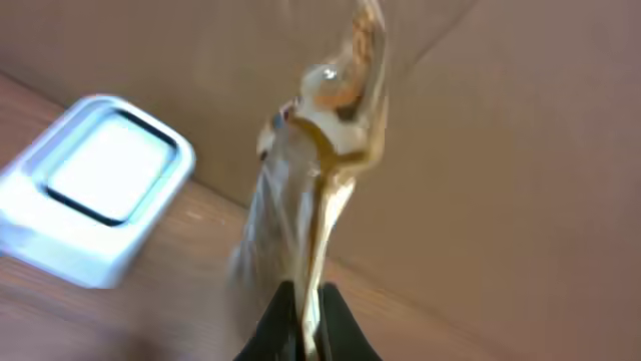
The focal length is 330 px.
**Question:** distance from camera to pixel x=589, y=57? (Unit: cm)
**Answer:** About 21.4 cm

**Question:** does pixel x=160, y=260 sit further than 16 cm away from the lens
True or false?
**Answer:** True

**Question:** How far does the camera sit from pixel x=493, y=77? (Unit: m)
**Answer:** About 0.234 m

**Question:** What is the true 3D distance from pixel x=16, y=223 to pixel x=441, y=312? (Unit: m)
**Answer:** About 0.473 m

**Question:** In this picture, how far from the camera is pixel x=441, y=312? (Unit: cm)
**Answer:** About 45.6 cm

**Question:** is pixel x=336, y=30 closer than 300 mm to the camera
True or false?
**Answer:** True

